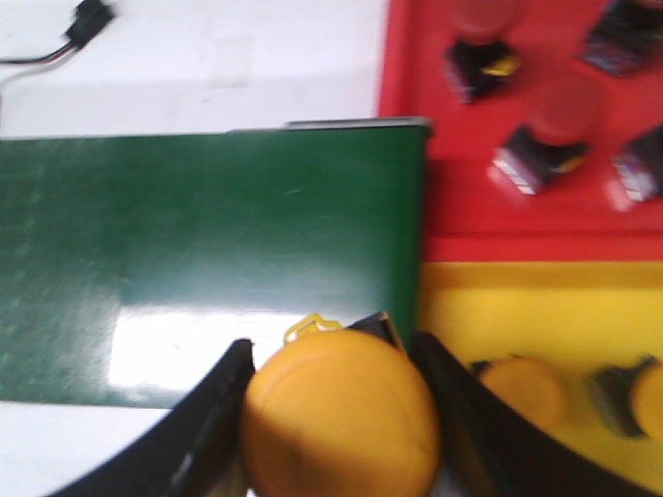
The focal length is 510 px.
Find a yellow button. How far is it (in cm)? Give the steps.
Pixel: (339, 414)
Endpoints: (242, 413), (435, 413)
Apparent size = 435 - 242 = 193 px
True size ≈ 3.3 cm
Depth = focal length * true size / apparent size = 510 * 3.3 / 193 = 8.7 cm
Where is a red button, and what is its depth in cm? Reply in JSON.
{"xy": [567, 106], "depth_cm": 25.2}
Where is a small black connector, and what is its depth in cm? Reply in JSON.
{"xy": [95, 20], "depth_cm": 39.6}
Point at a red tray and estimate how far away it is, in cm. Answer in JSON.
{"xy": [480, 220], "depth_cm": 32.0}
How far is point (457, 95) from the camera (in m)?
0.34
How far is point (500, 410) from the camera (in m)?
0.08
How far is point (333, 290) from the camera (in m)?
0.26
